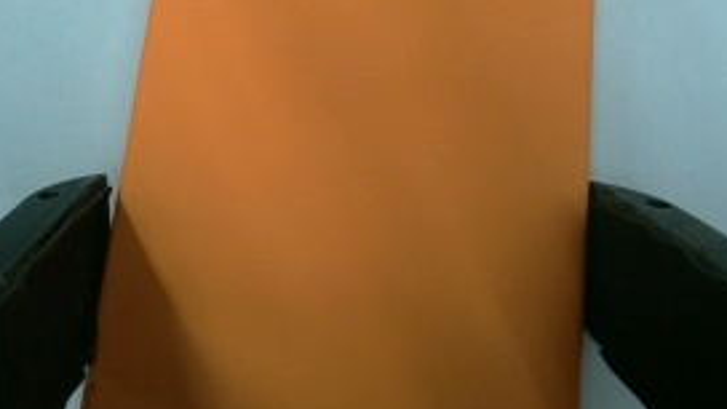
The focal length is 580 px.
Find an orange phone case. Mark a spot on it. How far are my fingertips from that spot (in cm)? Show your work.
Where the fingertips would meet: pixel (328, 199), depth ≈ 11.2 cm
Orange phone case: pixel (359, 177), depth ≈ 8.0 cm
Forward = object depth − fingertip depth = 8.0 − 11.2 = -3.2 cm
Right of the fingertips ≈ 0.2 cm
Down from the fingertips ≈ -0.5 cm
Total distance = √(forward² + right² + down²) = √((-3.2)² + 0.2² + (-0.5)²) = 3.2 cm
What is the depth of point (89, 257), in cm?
7.6
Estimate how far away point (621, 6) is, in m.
0.109
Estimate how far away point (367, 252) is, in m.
0.078
